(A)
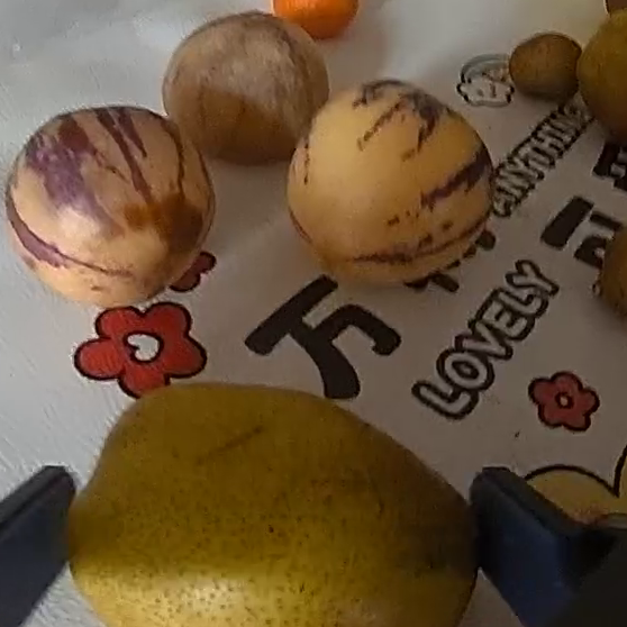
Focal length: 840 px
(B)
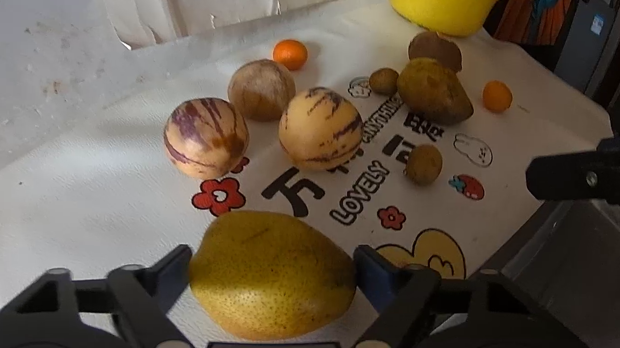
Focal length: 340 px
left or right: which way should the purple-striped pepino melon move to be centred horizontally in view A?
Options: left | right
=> right
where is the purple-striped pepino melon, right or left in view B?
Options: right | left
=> left
